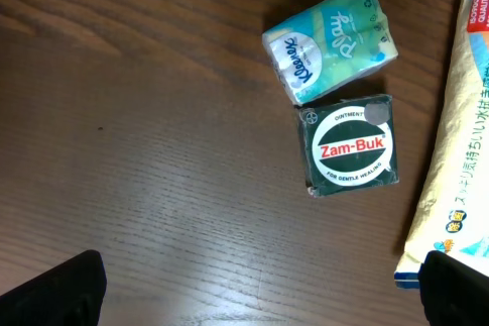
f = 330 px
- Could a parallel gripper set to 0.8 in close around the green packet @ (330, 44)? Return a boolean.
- false
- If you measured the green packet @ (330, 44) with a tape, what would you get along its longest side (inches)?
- 3.0 in
